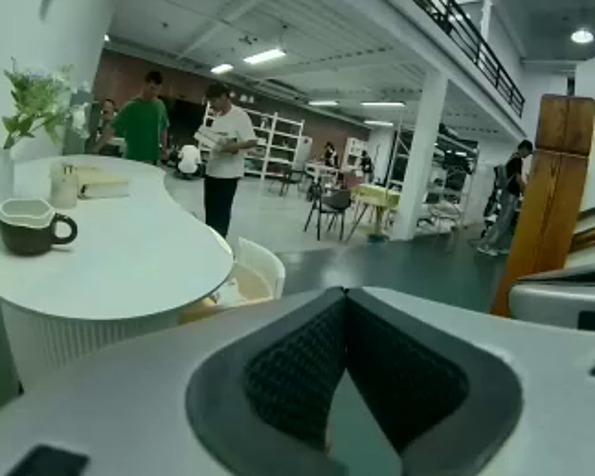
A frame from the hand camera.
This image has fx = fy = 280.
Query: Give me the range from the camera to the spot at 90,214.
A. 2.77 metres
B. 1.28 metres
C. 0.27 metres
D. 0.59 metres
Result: D. 0.59 metres
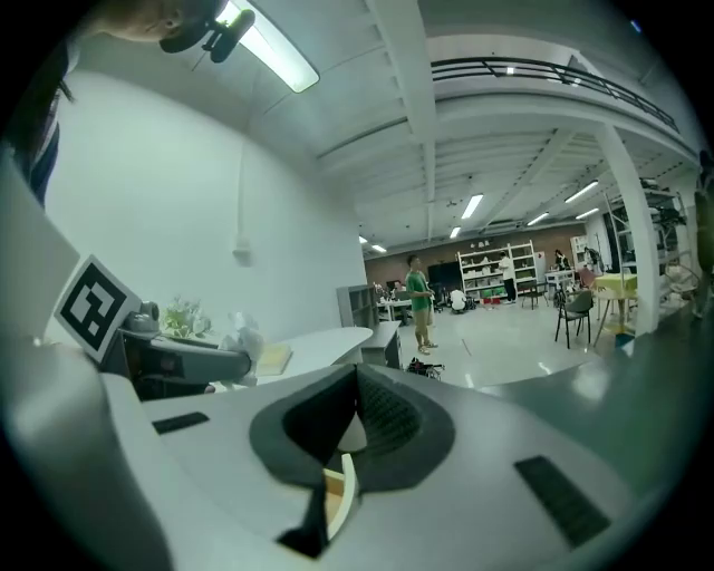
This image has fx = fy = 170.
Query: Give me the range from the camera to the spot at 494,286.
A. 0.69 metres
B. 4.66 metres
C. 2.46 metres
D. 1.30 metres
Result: B. 4.66 metres
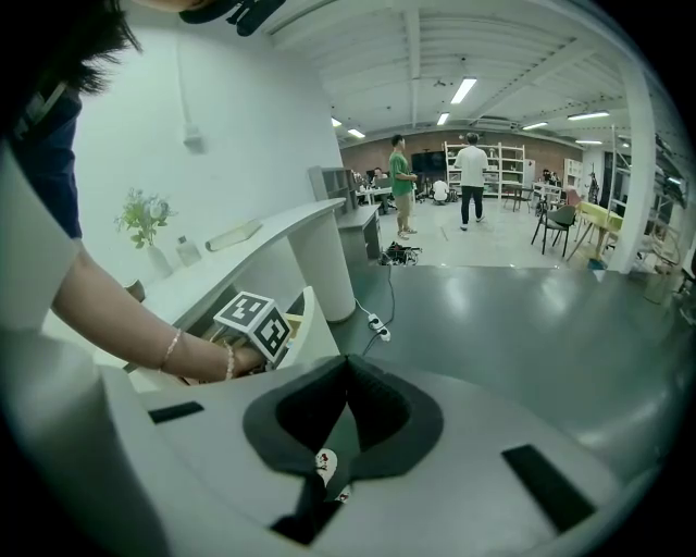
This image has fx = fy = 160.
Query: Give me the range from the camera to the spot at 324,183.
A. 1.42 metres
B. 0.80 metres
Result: A. 1.42 metres
